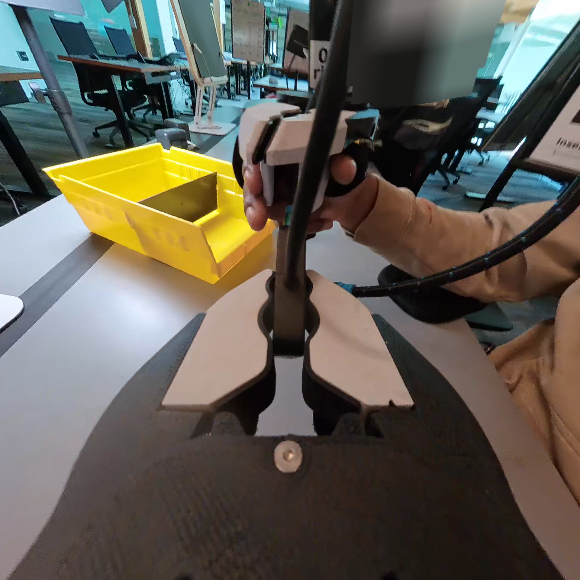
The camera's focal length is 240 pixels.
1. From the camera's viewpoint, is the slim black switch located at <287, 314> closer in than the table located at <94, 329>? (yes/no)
yes
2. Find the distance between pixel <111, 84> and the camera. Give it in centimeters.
241.6 centimeters
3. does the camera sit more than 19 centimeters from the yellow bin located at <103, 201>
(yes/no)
yes
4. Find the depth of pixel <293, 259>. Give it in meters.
0.095 meters
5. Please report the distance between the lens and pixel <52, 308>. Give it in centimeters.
30.1 centimeters
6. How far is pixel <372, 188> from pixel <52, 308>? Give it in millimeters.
408 millimeters
